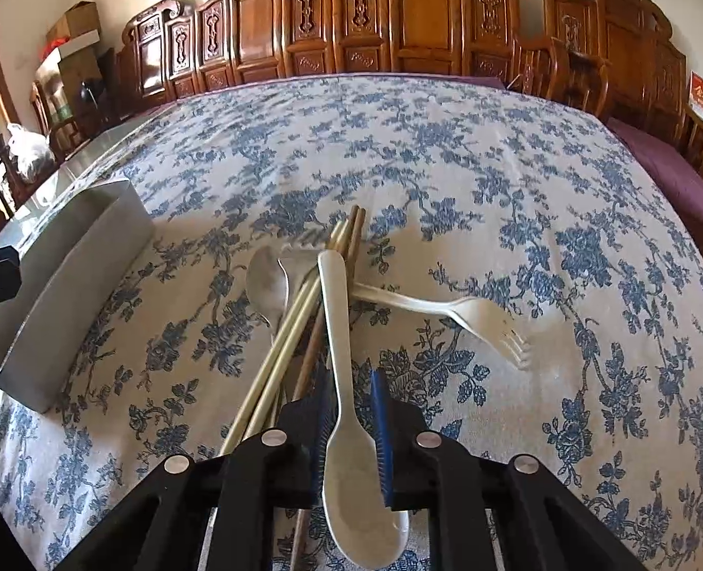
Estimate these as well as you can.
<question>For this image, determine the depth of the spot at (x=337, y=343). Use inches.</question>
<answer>5.6 in</answer>
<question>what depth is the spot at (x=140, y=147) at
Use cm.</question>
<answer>44.6 cm</answer>
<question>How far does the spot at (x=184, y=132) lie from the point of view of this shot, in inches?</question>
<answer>17.4 in</answer>
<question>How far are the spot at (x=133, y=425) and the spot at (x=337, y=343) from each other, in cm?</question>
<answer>12.8 cm</answer>
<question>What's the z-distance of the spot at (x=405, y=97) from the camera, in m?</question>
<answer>0.425 m</answer>
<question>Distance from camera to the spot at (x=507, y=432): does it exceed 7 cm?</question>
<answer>yes</answer>
